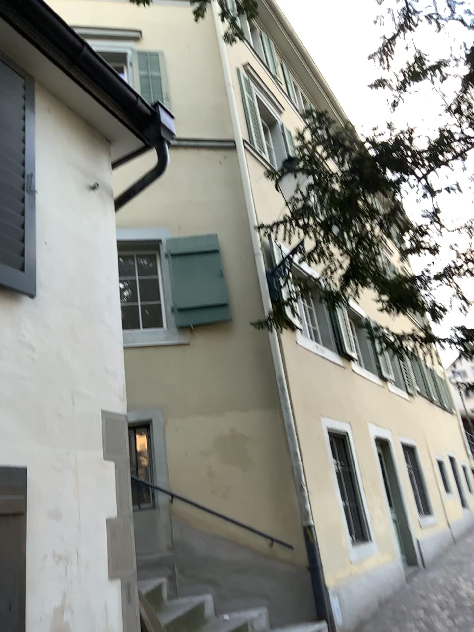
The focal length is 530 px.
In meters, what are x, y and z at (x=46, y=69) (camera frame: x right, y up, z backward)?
(-1.30, 1.67, -3.59)

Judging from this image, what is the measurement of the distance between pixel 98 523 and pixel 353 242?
2.16 m

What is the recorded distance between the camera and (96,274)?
362 cm

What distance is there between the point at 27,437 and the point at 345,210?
2139mm

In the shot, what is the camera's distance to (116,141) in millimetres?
4266

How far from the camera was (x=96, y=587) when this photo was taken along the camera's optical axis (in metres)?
2.78

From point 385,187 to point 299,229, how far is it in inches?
24.0

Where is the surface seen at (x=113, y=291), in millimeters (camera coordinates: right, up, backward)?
(-871, 161, -3703)

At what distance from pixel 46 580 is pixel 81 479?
0.54 m

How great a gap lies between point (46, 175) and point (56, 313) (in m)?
0.97

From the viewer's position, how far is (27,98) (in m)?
3.42

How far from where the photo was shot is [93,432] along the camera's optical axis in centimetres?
312

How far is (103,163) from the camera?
13.6 ft

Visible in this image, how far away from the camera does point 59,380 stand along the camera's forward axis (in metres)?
3.00

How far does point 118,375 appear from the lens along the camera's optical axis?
3443 millimetres

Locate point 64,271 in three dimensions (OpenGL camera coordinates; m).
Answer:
(-1.10, 0.27, -3.34)

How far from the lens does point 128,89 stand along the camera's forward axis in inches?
159
